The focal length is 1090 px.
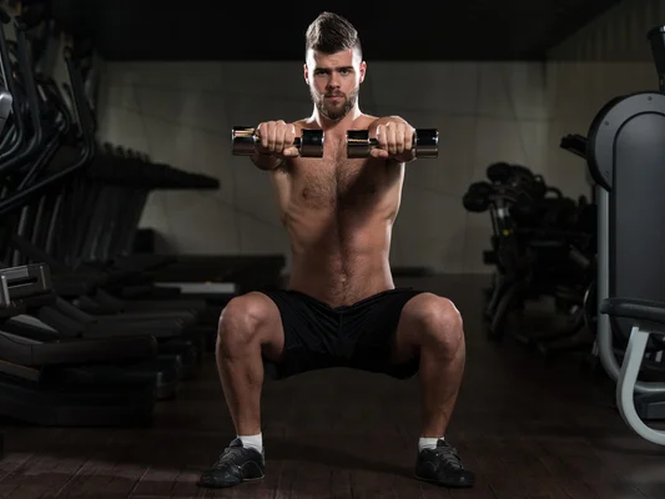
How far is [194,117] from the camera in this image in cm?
1207

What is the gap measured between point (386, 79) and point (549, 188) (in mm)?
5044

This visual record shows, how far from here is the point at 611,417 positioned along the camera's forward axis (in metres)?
3.62

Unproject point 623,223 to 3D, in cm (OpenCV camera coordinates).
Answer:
(92, -8, 347)

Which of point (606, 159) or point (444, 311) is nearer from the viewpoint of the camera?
point (444, 311)

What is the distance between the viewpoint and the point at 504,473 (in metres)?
2.79

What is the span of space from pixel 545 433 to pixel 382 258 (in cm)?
91

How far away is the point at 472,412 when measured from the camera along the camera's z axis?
371cm

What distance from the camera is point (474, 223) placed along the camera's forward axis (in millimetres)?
12114

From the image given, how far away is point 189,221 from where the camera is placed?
12.2 meters

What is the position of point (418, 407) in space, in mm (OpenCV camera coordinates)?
(302, 553, 3827)

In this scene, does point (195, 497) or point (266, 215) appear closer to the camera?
point (195, 497)

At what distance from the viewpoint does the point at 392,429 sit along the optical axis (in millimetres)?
3390

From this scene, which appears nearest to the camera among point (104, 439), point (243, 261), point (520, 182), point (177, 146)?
point (104, 439)

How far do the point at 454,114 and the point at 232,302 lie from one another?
9.69 metres

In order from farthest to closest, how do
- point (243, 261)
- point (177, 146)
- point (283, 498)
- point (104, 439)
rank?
point (177, 146), point (243, 261), point (104, 439), point (283, 498)

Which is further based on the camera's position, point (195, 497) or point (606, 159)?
point (606, 159)

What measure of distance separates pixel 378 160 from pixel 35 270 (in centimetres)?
89

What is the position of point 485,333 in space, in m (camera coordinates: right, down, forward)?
(0.87, 0.48, 6.17)

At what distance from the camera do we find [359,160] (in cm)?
281

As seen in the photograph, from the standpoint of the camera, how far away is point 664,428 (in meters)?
3.36

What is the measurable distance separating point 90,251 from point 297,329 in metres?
3.26

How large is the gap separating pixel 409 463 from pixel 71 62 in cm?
307
